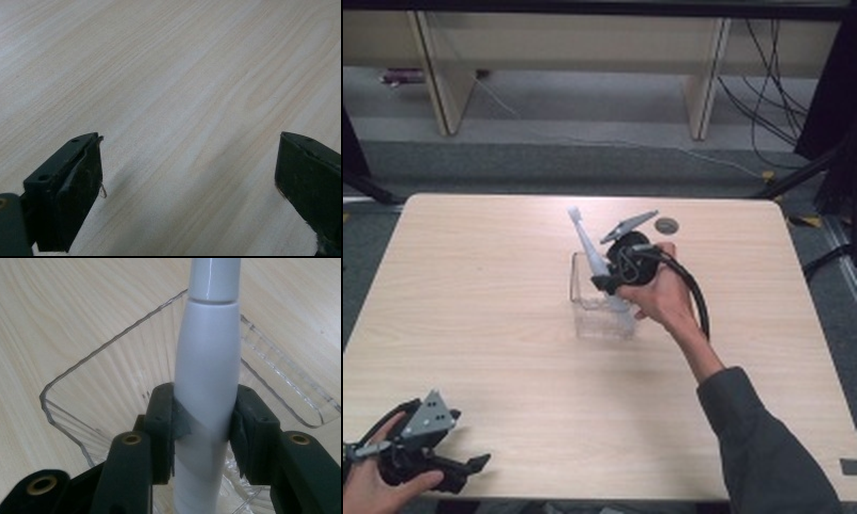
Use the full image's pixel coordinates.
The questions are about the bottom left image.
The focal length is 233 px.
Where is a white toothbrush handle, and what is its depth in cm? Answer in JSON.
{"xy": [206, 381], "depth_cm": 8.2}
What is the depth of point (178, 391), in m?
0.089
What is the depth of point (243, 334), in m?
0.243
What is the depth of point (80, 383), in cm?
21.7
